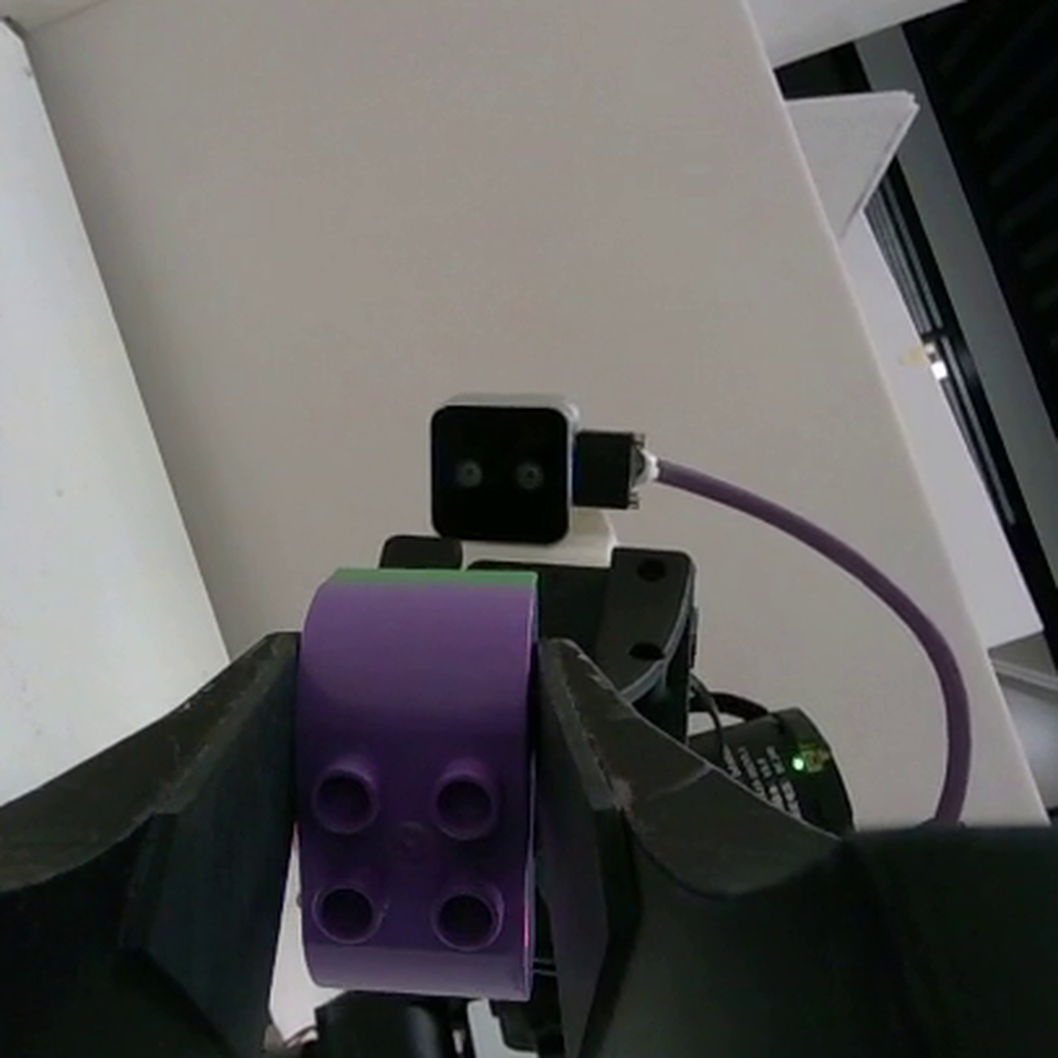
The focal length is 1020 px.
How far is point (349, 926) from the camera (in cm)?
13.6
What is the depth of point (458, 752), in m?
0.132
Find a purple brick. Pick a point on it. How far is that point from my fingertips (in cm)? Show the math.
Where the fingertips would meet: pixel (433, 655), depth: about 14.9 cm
Purple brick: pixel (412, 713), depth: about 13.3 cm
Forward = object depth - fingertip depth = 13.3 - 14.9 = -1.6 cm
Right of the fingertips: about -0.2 cm
Down from the fingertips: about 0.6 cm
Straight-line distance = sqrt(forward^2 + right^2 + down^2) = sqrt((-1.6)^2 + (-0.2)^2 + 0.6^2) = 1.7 cm
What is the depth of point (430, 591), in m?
0.144
